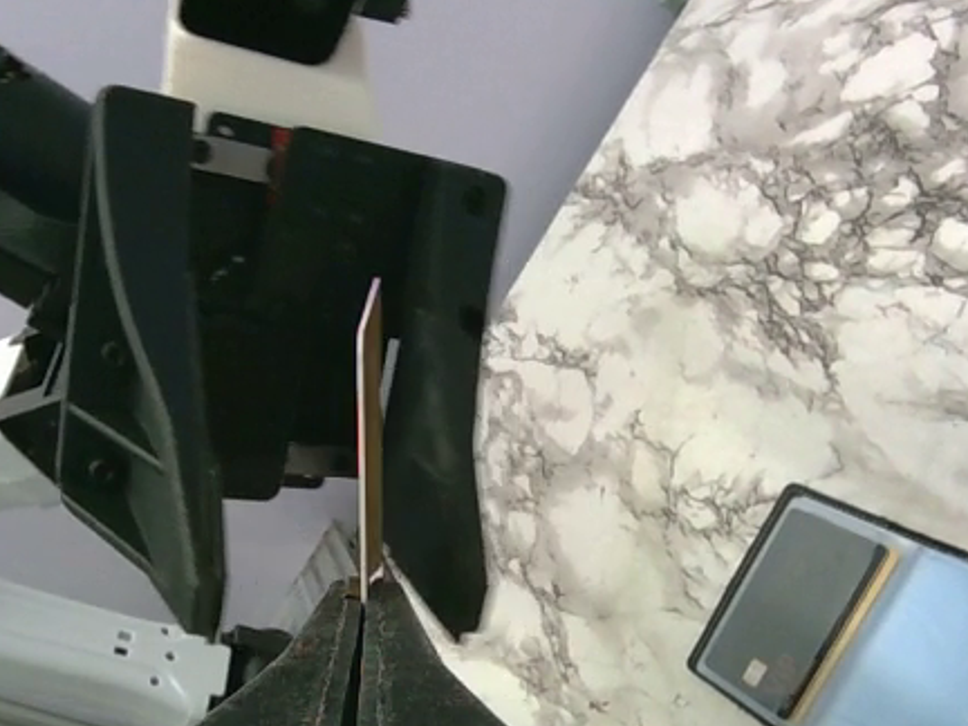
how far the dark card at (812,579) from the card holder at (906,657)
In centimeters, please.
5.8
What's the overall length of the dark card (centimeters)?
8.7
